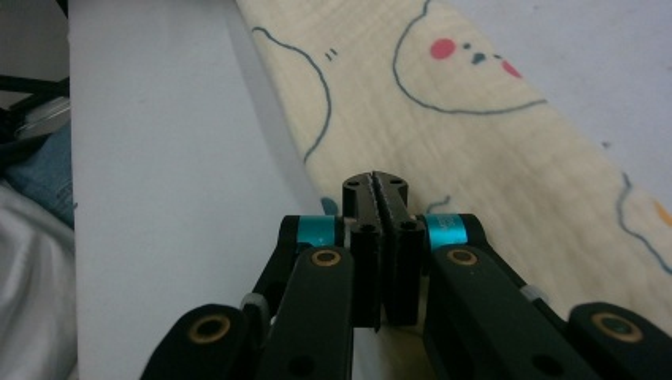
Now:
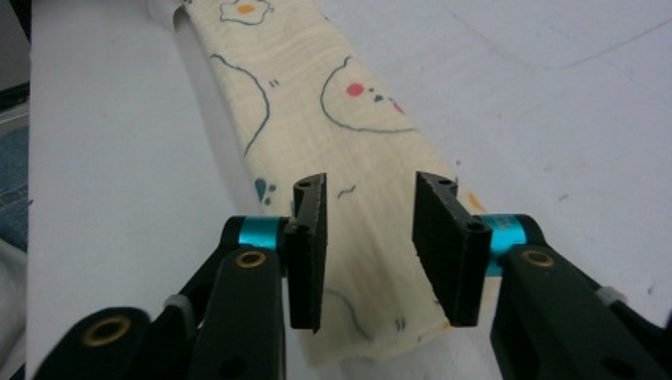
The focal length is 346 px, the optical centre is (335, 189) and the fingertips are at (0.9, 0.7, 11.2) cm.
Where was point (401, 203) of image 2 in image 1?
[532, 218]
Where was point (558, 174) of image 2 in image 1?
out of view
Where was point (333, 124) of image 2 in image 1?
[413, 104]
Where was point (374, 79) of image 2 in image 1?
[470, 28]
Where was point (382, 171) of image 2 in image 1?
[492, 174]
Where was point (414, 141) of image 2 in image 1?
[539, 123]
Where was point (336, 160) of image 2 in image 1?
[419, 159]
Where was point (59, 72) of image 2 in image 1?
[96, 54]
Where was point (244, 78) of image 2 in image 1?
[295, 58]
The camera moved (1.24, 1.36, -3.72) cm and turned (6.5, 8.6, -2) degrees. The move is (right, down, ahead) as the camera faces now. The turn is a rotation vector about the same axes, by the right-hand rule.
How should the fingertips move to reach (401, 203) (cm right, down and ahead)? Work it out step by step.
Same point in image 1: (532, 218)
Lens distortion: small
Corrected for the turn = (532, 218) rotated by (-6.5, -8.6, 2) degrees = (469, 260)
Parallax in x = 469 - 401 = 68 px
Pixels from centre = 469 - 335 = 134 px
Depth = (focal length * move right - pixels from centre * move ahead) / parallax = (346 * 1.24 - 134 * (-3.72)) / 68 = (429.04 - (-498.48)) / 68 = 927.52 / 68 = 13.6 cm
Right of the camera = (x - centre x) * depth / focal length = (401 - 335) * 13.6 / 346 = 2.6 cm
Down from the camera = (y - centre y) * depth / focal length = (203 - 189) * 13.6 / 346 = 0.6 cm
From the fingertips = (right, down, depth) - fingertips = (2.6, 0.6, 13.6) - (0.9, 0.7, 11.2) = (1.7, -0.1, 2.4) cm
Is that point where the fingertips would close? no
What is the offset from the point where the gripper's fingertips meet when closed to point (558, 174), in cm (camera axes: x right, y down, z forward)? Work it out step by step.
Same point in image 1: out of view, so can't triangulate
Depth by eye ≈ 14.7 cm
Right of the camera = (x - centre x) * depth / focal length = (558 - 335) * 14.7 / 346 = 9.5 cm
Down from the camera = (y - centre y) * depth / focal length = (174 - 189) * 14.7 / 346 = -0.6 cm
From the fingertips = (right, down, depth) - fingertips = (9.5, -0.6, 14.7) - (0.9, 0.7, 11.2) = (8.6, -1.3, 3.5) cm
Is that point where the fingertips would close? no
